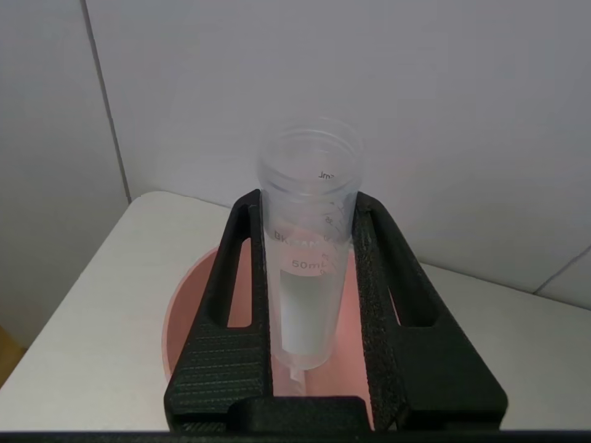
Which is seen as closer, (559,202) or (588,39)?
(588,39)

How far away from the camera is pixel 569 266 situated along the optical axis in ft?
1.14

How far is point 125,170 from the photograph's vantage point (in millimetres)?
369

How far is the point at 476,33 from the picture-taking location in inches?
8.80

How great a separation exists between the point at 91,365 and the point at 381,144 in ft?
0.86

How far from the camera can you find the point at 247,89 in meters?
0.28

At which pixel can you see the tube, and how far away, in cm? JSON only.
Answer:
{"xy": [310, 246], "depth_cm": 11.9}

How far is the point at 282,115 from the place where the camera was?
0.950 ft

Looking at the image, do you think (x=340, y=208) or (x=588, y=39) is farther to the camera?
(x=588, y=39)

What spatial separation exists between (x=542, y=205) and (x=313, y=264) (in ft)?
0.83

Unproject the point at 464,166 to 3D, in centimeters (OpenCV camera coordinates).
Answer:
(12.2, -4.0, 29.2)

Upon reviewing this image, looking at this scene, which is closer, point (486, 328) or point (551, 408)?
point (551, 408)

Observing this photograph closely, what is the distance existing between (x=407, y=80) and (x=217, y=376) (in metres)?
0.23

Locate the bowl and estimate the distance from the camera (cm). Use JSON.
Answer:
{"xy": [189, 296], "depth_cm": 24.7}

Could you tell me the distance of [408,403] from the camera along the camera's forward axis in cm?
6.7

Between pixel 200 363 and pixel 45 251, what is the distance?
568 millimetres

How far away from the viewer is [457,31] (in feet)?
0.74

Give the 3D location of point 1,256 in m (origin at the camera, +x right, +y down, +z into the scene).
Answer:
(-0.449, 0.054, 0.579)

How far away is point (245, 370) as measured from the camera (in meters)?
0.07
